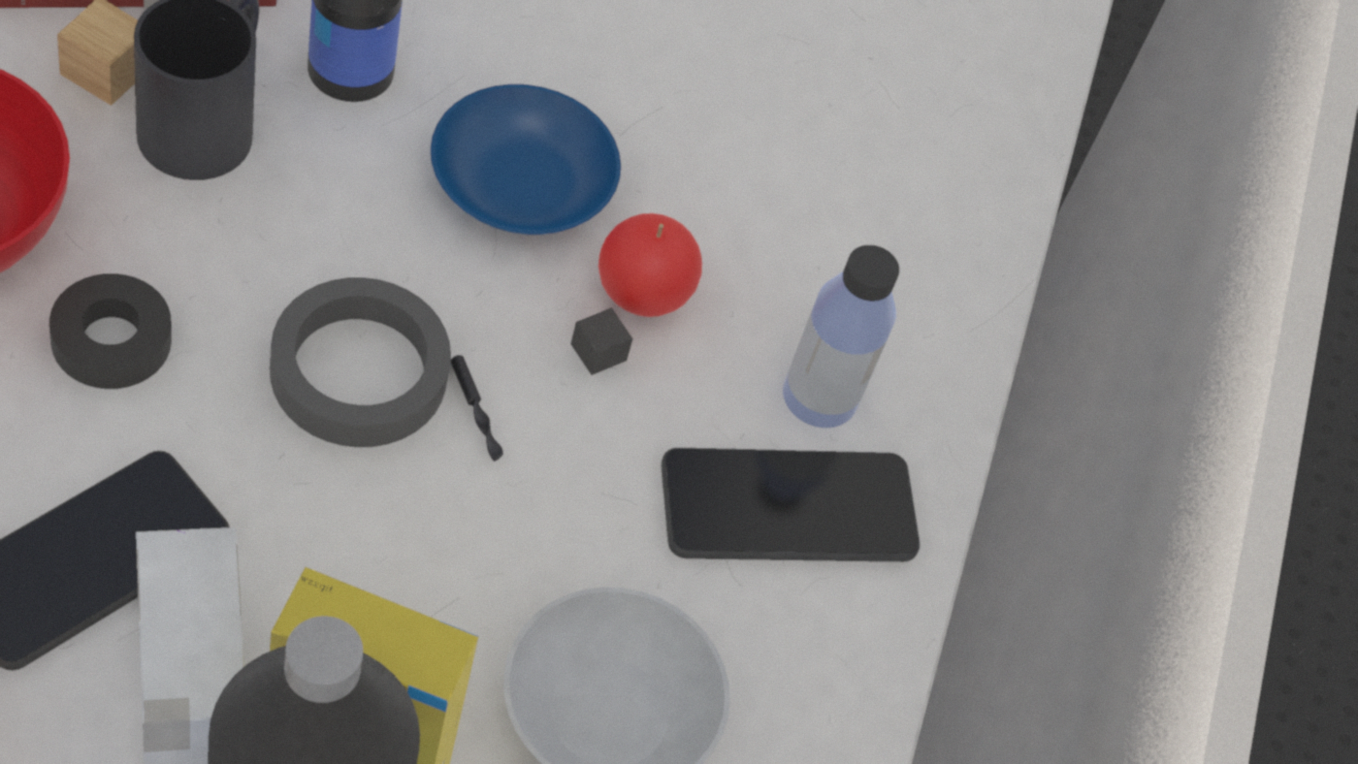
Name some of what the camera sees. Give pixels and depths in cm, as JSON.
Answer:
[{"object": "bowl", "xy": [616, 682], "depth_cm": 126.7}]

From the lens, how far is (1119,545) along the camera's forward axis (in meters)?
1.397

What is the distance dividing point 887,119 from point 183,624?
61.4 cm

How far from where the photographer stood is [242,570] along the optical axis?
1.269m

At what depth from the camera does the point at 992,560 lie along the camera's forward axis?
1928 millimetres

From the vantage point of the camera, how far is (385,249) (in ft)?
4.613

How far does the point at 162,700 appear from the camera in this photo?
1.137 metres

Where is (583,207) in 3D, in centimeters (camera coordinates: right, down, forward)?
(-5.9, -10.8, 143.7)

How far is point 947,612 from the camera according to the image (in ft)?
4.375

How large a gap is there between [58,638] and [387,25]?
1.417ft

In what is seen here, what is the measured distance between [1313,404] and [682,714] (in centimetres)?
128.7

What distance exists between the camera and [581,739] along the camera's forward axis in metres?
1.244

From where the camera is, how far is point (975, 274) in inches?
58.13

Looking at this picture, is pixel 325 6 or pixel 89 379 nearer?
pixel 89 379

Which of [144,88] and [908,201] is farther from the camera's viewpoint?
[908,201]

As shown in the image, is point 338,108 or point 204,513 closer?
point 204,513

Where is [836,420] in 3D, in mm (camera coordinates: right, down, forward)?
(94, 23, 1385)

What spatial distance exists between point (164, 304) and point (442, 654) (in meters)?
0.369
